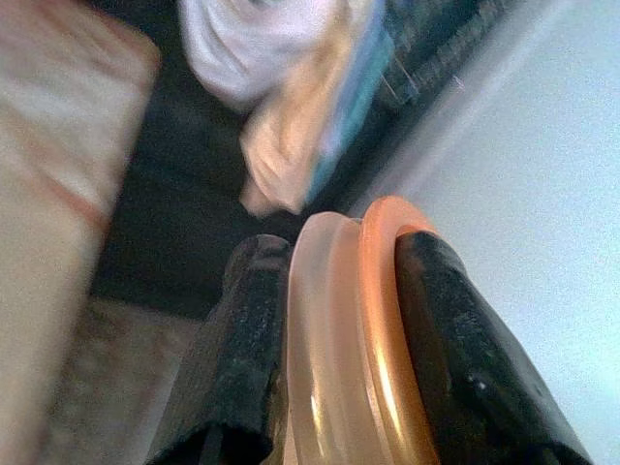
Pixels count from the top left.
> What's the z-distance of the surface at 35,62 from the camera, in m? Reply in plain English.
In this image, the depth of the surface at 35,62 is roughly 0.322 metres.
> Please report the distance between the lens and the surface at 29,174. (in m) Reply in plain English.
From where the picture was taken, the surface at 29,174 is about 0.230 metres away.
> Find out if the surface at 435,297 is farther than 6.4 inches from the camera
no
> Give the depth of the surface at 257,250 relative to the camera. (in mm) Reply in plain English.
The camera sees the surface at 257,250 at a depth of 92 millimetres.
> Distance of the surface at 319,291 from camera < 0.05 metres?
no
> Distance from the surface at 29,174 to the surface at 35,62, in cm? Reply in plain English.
A straight line from the surface at 35,62 to the surface at 29,174 would be 15.4 centimetres long.
